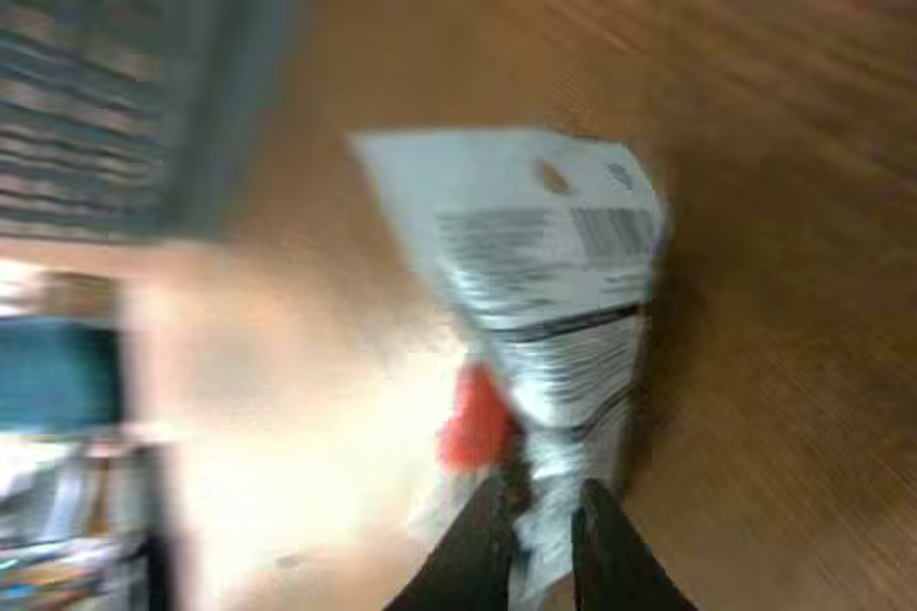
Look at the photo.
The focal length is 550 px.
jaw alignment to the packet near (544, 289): right 0.001 meters and up 0.026 meters
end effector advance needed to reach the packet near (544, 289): 0.034 meters
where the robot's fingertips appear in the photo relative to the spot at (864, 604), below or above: above
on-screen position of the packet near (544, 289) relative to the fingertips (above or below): above
